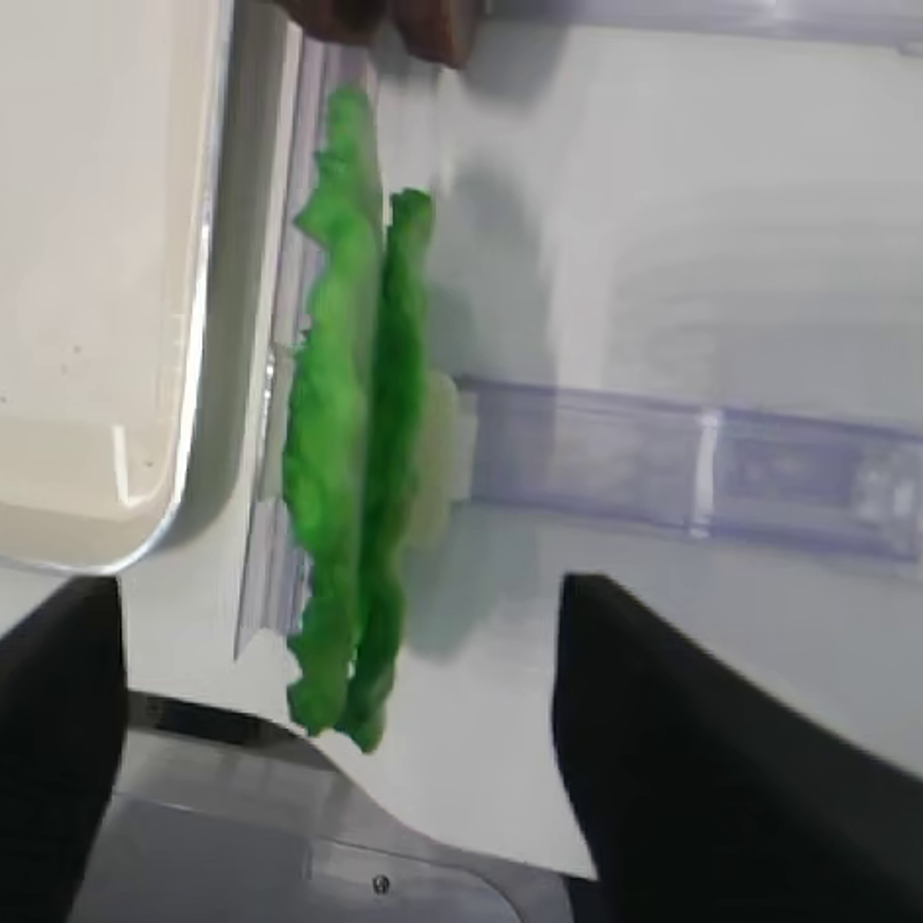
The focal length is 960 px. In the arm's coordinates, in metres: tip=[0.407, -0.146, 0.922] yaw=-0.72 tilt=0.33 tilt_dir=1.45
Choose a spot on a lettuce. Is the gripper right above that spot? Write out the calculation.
Lettuce: at (356, 423)
Going straight down, the gripper lands at: (369, 586)
Offset right in the picture: about -0.001 m
Offset up in the picture: about 0.026 m
Picture right, in the arm's axes = (cos(yaw), sin(yaw)) = (cos(-0.72), sin(-0.72)) = (0.752, -0.659)
Picture up, in the arm's axes = (-sin(yaw), cos(yaw)) = (0.659, 0.752)
Move = offset right * picture right + offset up * picture up = -0.001 * (0.752, -0.659) + 0.026 * (0.659, 0.752) = (0.016, 0.020) m
New position = tip + move = (0.407, -0.146) + (0.016, 0.020) = (0.423, -0.126) m
Length of the move = sqrt(0.016^2 + 0.020^2) = 0.026 m
Lined up (within 0.02 m)? 0.026 >= 0.02, so no
